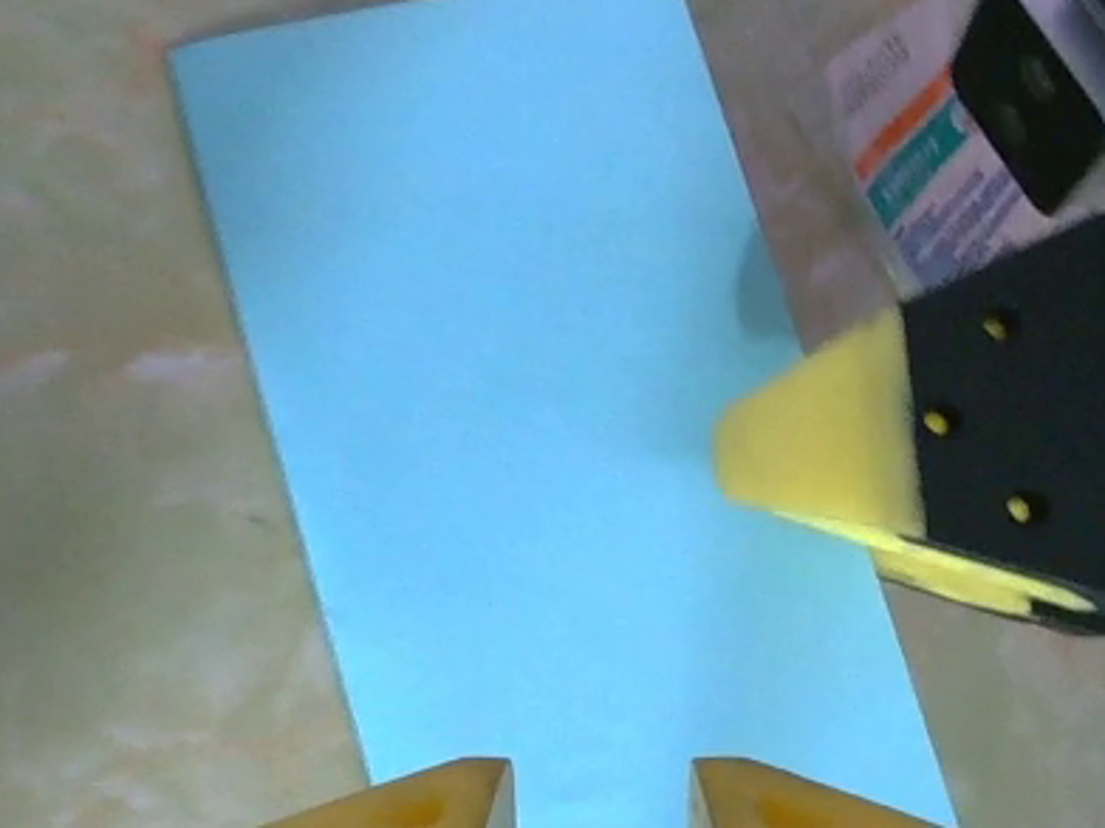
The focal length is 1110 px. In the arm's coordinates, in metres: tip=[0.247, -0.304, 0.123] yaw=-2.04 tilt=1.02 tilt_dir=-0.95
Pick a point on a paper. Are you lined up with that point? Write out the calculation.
Paper: at (529, 371)
Going straight down, the gripper lands at: (196, 760)
Error right in the image ~ 0.044 m
Error up in the image ~ 0.070 m
Image right, in the arm's axes = (cos(yaw), sin(yaw)) = (cos(-2.04), sin(-2.04)) = (-0.452, -0.892)
Image up, in the arm's axes = (-sin(yaw), cos(yaw)) = (0.892, -0.452)
Move = error right * image right + error up * image up = 0.044 * (-0.452, -0.892) + 0.070 * (0.892, -0.452) = (0.043, -0.071) m
Target = tip + move = (0.247, -0.304) + (0.043, -0.071) = (0.290, -0.375) m
Distance to move = sqrt(0.043**2 + (-0.071)**2) = 0.083 m
Lined up (within 0.02 m)? 0.083 >= 0.02, so no
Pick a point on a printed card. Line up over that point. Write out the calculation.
Printed card: at (928, 145)
Going straight down, the gripper lands at: (196, 760)
Error right in the image ~ 0.194 m
Error up in the image ~ 0.183 m
Image right, in the arm's axes = (cos(yaw), sin(yaw)) = (cos(-2.04), sin(-2.04)) = (-0.452, -0.892)
Image up, in the arm's axes = (-sin(yaw), cos(yaw)) = (0.892, -0.452)
Move = error right * image right + error up * image up = 0.194 * (-0.452, -0.892) + 0.183 * (0.892, -0.452) = (0.076, -0.256) m
Target = tip + move = (0.247, -0.304) + (0.076, -0.256) = (0.323, -0.560) m
Distance to move = sqrt(0.076**2 + (-0.256)**2) = 0.267 m
Lined up before moving (within 0.02 m)? 0.267 >= 0.02, so no
